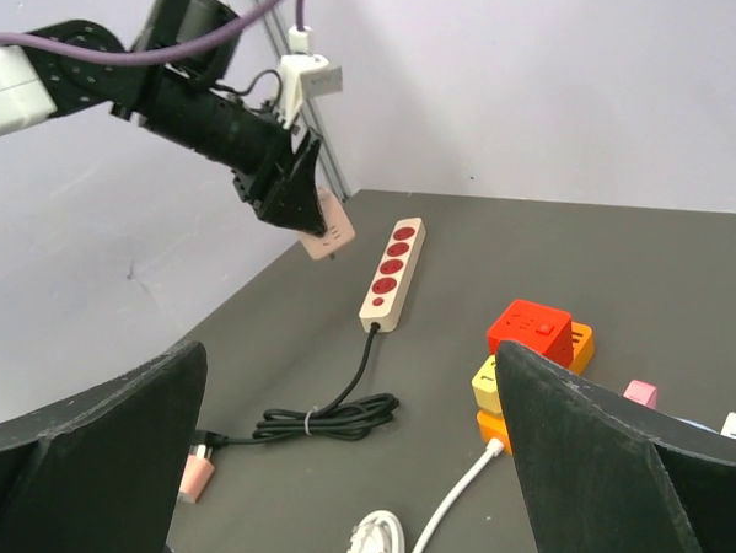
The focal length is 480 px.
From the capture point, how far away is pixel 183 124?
409 millimetres

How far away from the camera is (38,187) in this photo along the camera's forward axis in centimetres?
69.4

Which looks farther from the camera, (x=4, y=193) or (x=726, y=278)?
(x=4, y=193)

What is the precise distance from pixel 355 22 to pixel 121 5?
0.365m

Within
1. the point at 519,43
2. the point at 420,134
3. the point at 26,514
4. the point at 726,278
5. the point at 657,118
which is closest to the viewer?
the point at 26,514

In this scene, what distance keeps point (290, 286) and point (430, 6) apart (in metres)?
0.487

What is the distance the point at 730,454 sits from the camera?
0.224 feet

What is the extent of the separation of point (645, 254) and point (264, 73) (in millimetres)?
696

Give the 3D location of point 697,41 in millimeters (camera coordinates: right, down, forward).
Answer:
(367, -262, 541)

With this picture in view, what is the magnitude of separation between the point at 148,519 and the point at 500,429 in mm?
390

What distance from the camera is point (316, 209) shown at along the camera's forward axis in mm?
499

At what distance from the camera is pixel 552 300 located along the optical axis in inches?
23.56

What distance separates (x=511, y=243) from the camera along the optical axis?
722mm

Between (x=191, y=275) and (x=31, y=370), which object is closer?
(x=31, y=370)

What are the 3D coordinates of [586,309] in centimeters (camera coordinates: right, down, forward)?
(25.8, 3.9, 56.9)

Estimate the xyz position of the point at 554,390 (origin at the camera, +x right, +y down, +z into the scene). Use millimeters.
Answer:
(41, 25, 105)

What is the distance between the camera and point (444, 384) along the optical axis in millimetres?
547

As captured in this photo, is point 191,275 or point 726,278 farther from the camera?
point 191,275

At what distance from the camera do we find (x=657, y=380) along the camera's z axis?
46.4cm

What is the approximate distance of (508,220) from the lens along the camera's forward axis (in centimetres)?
77.5

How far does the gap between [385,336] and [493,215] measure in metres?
0.302

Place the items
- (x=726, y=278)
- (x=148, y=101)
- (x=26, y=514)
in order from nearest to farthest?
(x=26, y=514)
(x=148, y=101)
(x=726, y=278)

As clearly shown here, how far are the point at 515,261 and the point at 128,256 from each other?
62.2 centimetres
